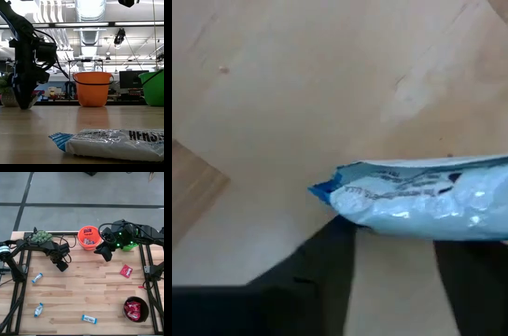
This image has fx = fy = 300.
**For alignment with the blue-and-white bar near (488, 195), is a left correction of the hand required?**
no

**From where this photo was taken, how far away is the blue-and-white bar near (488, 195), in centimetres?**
6.8

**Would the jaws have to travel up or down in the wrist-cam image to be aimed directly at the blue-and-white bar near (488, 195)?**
up

